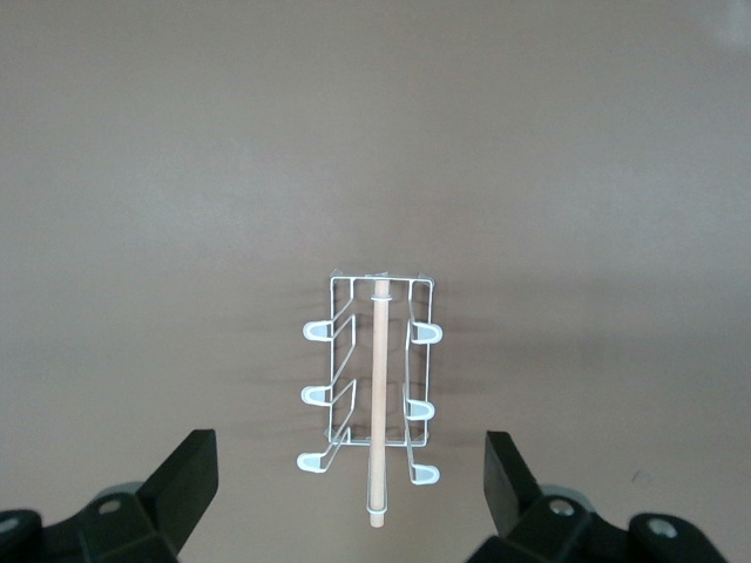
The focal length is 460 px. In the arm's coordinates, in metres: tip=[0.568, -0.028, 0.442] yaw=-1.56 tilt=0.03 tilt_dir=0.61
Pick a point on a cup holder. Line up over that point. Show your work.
Cup holder: at (420, 409)
Where the gripper would land: (373, 333)
Offset right in the image ≈ 0.046 m
Offset up in the image ≈ -0.082 m
Image right, in the arm's axes = (cos(yaw), sin(yaw)) = (cos(-1.56), sin(-1.56)) = (0.011, -1.000)
Image up, in the arm's axes = (-sin(yaw), cos(yaw)) = (1.000, 0.011)
Move = offset right * image right + offset up * image up = 0.046 * (0.011, -1.000) + (-0.082) * (1.000, 0.011) = (-0.081, -0.047) m
New position = tip + move = (0.568, -0.028) + (-0.081, -0.047) = (0.487, -0.075) m
Distance to move = sqrt((-0.081)^2 + (-0.047)^2) = 0.094 m
Lined up before moving (within 0.02 m)? 0.094 >= 0.02, so no
